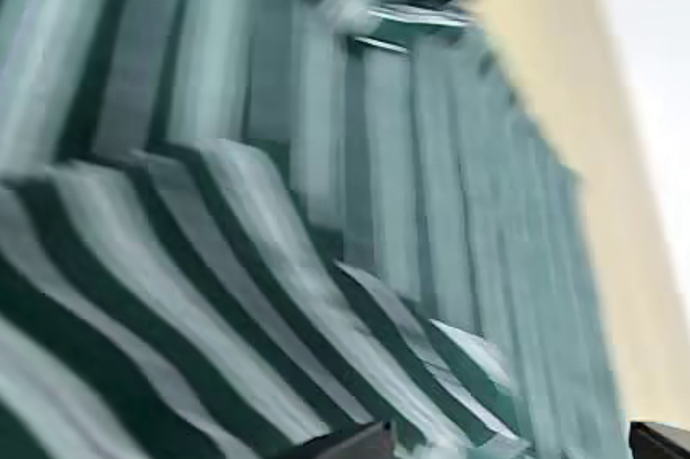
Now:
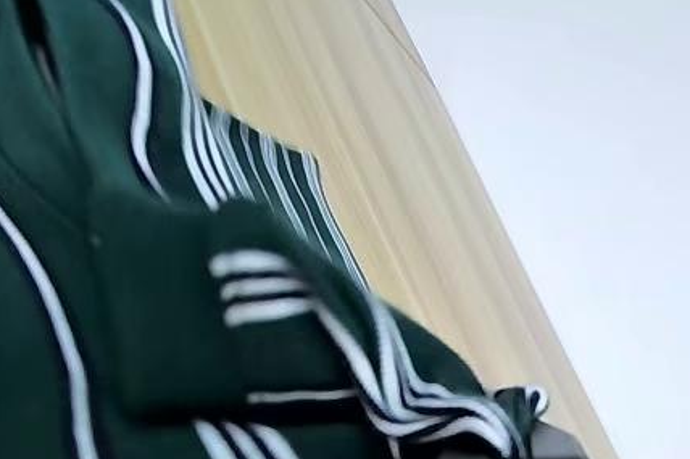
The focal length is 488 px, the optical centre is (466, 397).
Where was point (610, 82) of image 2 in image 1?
out of view
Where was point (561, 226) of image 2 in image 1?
out of view
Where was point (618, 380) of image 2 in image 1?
out of view
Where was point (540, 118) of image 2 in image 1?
out of view
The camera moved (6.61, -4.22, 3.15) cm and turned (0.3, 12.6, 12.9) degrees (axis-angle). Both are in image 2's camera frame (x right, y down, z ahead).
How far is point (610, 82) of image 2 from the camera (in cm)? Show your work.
Same point in image 1: out of view, so can't triangulate
Estimated depth ≈ 61.1 cm
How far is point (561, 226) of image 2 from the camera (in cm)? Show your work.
Same point in image 1: out of view, so can't triangulate
Estimated depth ≈ 65.8 cm
